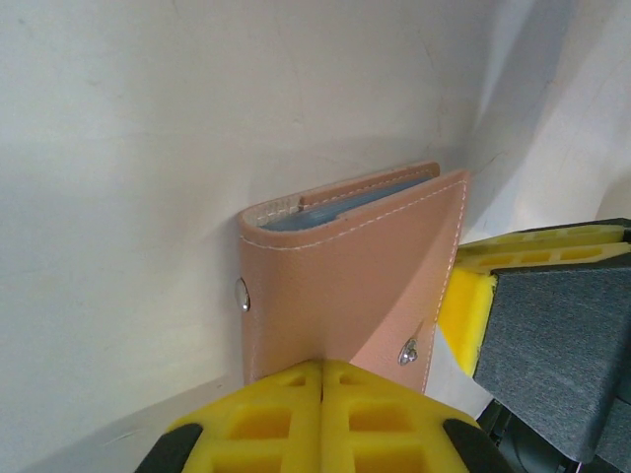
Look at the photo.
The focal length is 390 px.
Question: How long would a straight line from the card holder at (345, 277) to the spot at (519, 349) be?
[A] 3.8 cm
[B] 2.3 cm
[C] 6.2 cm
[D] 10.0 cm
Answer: C

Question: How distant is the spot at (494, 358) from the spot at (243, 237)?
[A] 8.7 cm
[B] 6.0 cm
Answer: A

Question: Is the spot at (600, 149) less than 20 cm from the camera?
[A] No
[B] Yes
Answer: A

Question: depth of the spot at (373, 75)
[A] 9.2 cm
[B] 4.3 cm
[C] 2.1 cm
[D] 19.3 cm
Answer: A

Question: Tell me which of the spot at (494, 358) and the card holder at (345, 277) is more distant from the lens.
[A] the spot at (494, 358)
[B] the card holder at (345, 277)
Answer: A

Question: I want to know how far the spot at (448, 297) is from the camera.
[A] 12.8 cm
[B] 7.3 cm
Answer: A

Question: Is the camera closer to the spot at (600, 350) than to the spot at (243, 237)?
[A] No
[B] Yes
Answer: A

